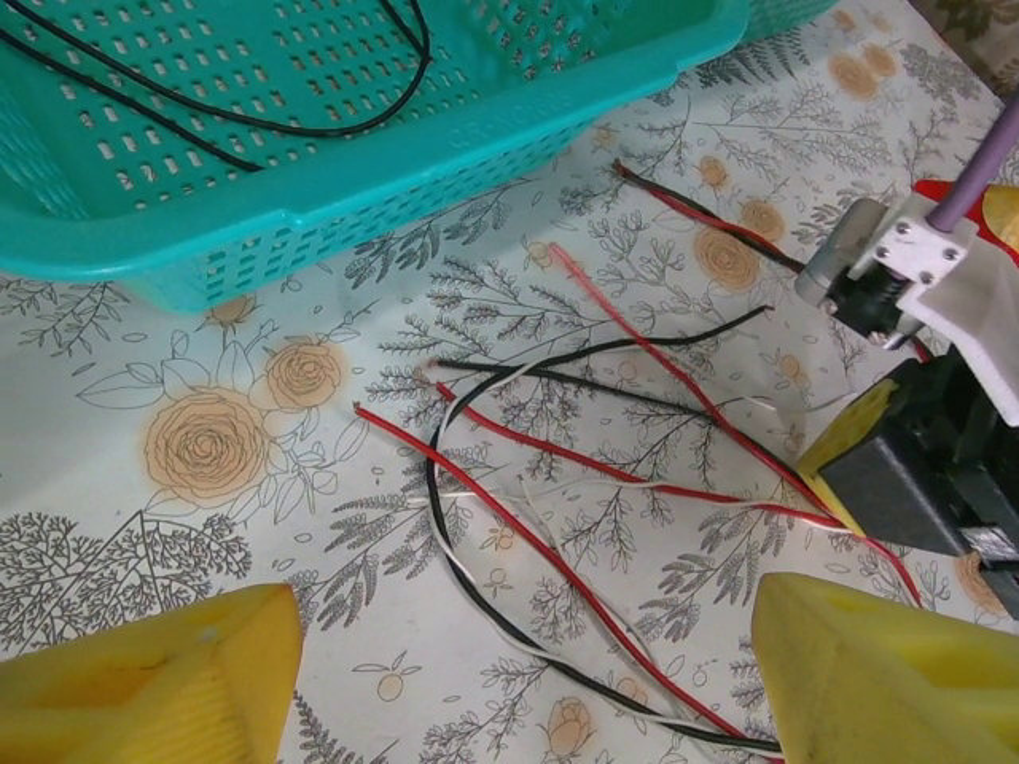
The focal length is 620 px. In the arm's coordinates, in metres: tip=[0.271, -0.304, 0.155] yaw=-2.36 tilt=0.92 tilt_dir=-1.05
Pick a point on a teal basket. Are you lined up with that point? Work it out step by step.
Teal basket: at (107, 198)
Where the gripper would land, going straight down: (398, 641)
Gap right in the picture ≈ -0.121 m
Gap up in the picture ≈ 0.152 m
Picture right, in the arm's axes = (cos(yaw), sin(yaw)) = (cos(-2.36), sin(-2.36)) = (-0.710, -0.704)
Picture up, in the arm's axes = (-sin(yaw), cos(yaw)) = (0.704, -0.710)
Move = gap right × picture right + gap up × picture up = -0.121 × (-0.710, -0.704) + 0.152 × (0.704, -0.710) = (0.193, -0.023) m
Target = tip + move = (0.271, -0.304) + (0.193, -0.023) = (0.464, -0.327) m
Distance to move = √(0.193² + (-0.023)²) = 0.194 m
Lined up (within 0.02 m)? 0.194 ≥ 0.02, so no
